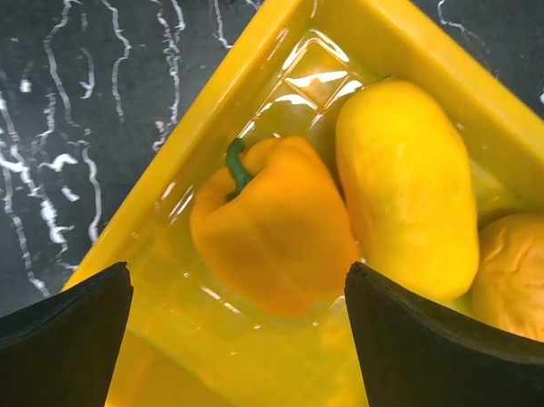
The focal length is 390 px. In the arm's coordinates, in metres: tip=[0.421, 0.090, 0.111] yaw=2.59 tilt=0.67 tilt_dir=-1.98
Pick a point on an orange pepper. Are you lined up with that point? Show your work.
Orange pepper: at (275, 235)
Going straight down, the gripper lands at: (228, 249)
Gap right in the image ≈ 0.020 m
Gap up in the image ≈ 0.008 m
Image right, in the arm's axes = (cos(yaw), sin(yaw)) = (cos(2.59), sin(2.59)) = (-0.852, 0.524)
Image up, in the arm's axes = (-sin(yaw), cos(yaw)) = (-0.524, -0.852)
Move = gap right × image right + gap up × image up = 0.020 × (-0.852, 0.524) + 0.008 × (-0.524, -0.852) = (-0.021, 0.004) m
Goal = tip + move = (0.421, 0.090) + (-0.021, 0.004) = (0.400, 0.094) m
Length of the move = √((-0.021)² + 0.004²) = 0.021 m
Lined up (within 0.02 m)? 0.021 ≥ 0.02, so no
